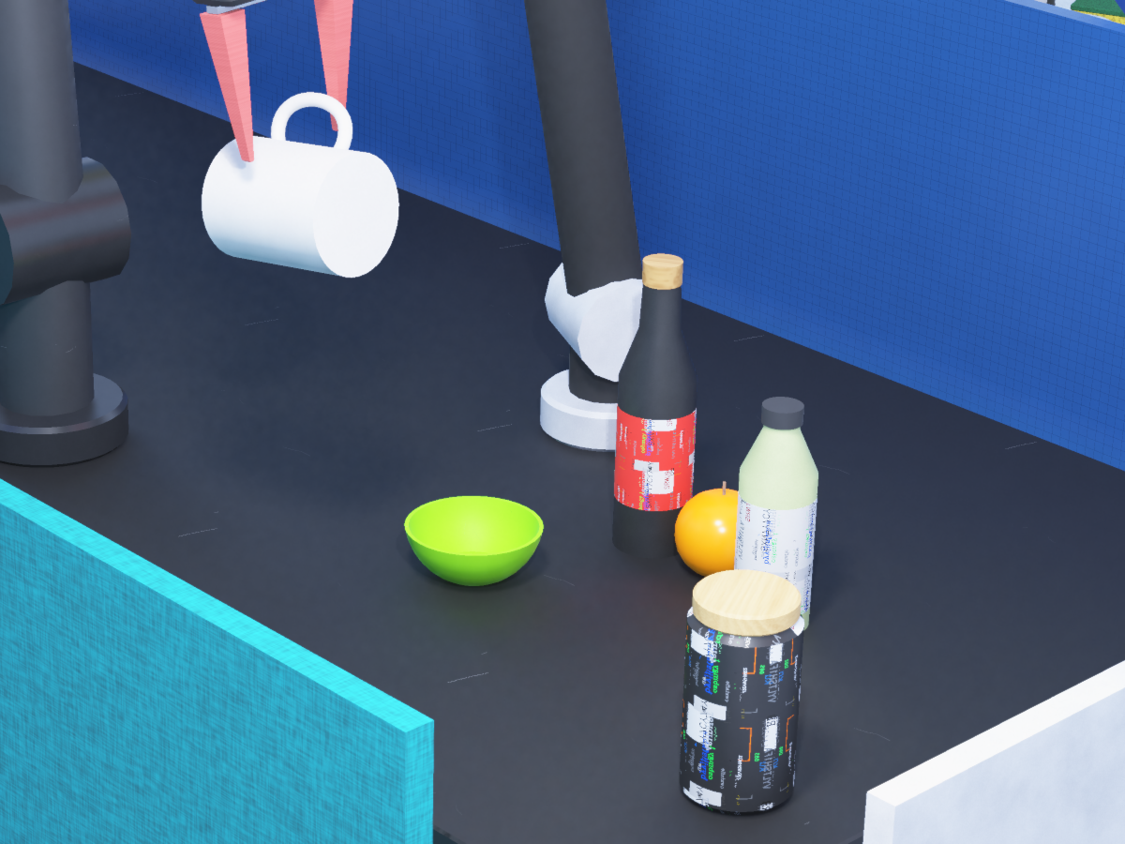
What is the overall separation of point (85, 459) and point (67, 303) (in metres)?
0.129

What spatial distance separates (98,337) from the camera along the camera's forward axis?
272.2 cm

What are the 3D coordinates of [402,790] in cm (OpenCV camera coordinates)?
(-8.6, 19.7, 164.2)

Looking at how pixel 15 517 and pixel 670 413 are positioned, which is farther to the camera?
pixel 670 413

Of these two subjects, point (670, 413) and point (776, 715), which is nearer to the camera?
point (776, 715)

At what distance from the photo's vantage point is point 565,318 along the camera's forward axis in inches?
98.70

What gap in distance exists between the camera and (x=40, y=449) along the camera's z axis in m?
2.454

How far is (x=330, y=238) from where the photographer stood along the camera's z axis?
2.111 metres

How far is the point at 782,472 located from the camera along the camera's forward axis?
7.150 feet

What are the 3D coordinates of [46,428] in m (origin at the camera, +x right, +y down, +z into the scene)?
(-0.412, 0.005, 2.451)

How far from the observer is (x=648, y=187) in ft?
9.539

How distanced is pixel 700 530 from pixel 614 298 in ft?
0.891

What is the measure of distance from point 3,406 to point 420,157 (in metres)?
0.769

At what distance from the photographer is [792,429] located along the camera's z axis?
2177 mm

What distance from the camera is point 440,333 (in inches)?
108.35

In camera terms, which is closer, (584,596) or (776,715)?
(776,715)

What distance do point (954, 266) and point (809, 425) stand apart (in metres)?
0.201
